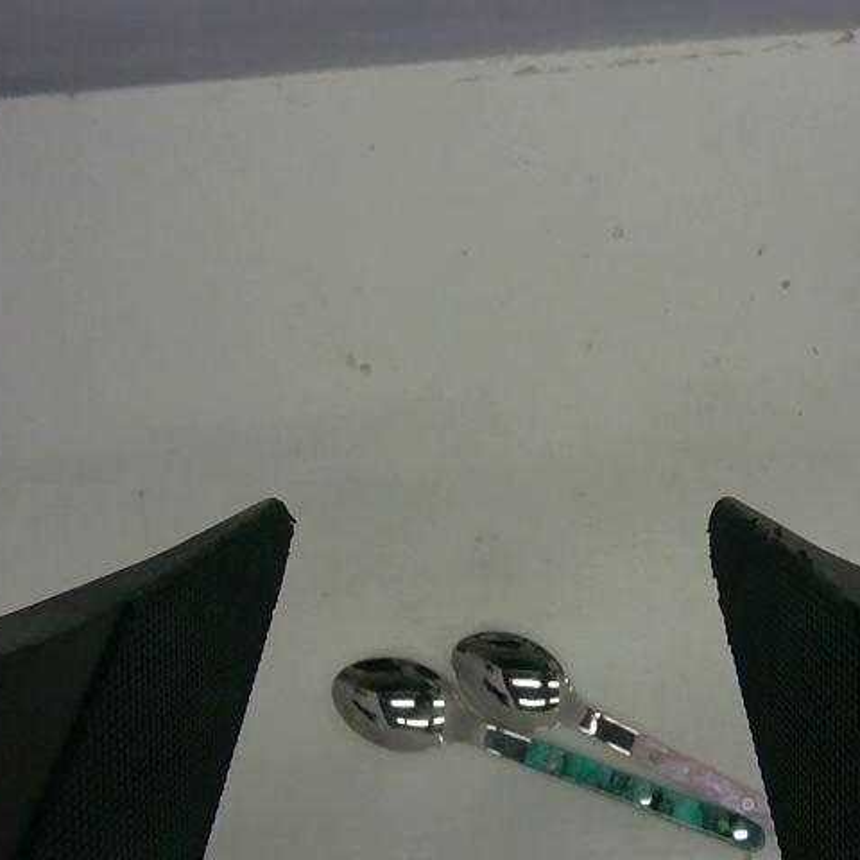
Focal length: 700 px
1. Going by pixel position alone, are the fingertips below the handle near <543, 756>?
no
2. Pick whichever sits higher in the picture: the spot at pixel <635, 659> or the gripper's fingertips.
the gripper's fingertips
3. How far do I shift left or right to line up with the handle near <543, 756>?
1.5 cm to the right
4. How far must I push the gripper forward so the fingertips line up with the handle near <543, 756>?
2.6 cm
